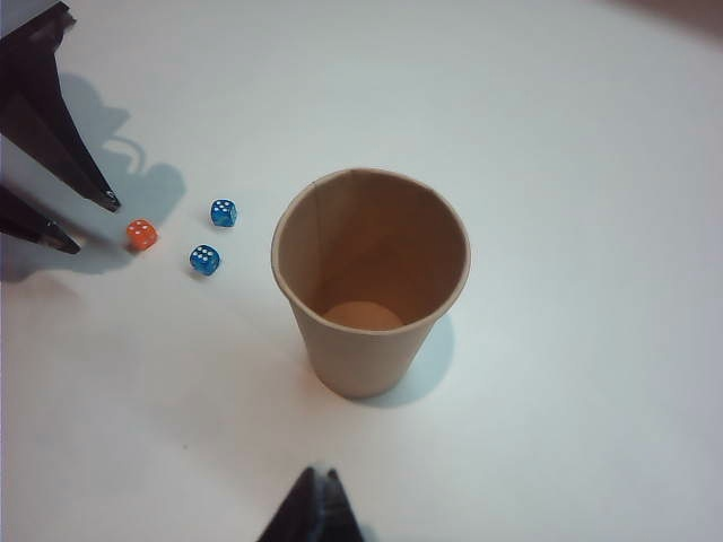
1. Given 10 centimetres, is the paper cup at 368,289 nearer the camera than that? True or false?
false
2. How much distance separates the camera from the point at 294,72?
From the viewpoint of this photo, the point at 294,72 is 39.7 centimetres away.
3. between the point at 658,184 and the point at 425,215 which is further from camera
Comparing the point at 658,184 with the point at 425,215, the object at greater depth is the point at 658,184.
